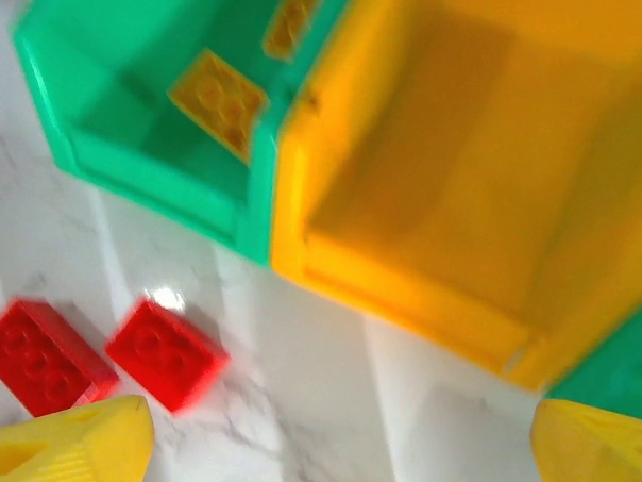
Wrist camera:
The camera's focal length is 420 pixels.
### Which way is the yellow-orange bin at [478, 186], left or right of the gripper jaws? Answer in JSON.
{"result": "right"}

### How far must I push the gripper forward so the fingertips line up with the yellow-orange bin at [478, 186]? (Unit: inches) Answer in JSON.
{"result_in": 5.2}

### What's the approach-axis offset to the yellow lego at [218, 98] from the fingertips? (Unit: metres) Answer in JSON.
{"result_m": 0.150}

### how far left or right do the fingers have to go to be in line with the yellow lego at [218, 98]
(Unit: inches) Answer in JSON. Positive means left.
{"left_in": 2.5}

